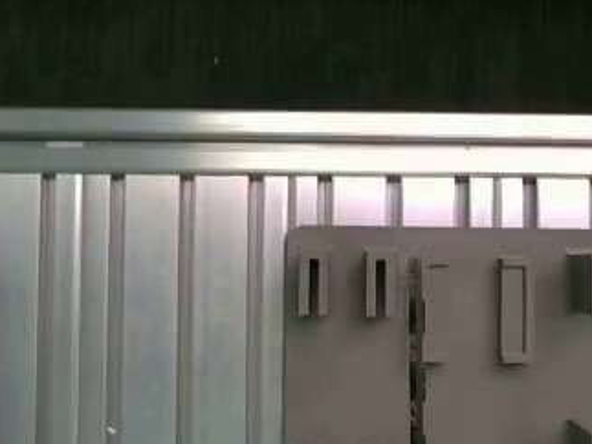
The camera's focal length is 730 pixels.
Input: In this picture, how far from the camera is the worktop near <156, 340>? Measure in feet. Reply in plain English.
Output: Somewhere near 1.4 ft.
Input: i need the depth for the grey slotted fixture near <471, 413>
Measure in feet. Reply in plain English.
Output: Roughly 1.3 ft from the viewpoint.
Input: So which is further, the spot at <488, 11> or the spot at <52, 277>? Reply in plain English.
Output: My answer is the spot at <488, 11>.
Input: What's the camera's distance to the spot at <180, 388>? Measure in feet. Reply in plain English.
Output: That's 1.4 ft.
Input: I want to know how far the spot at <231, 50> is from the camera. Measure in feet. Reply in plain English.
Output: Approximately 4.1 ft.
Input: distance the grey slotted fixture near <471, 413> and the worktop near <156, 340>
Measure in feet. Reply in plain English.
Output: It's about 0.6 ft.
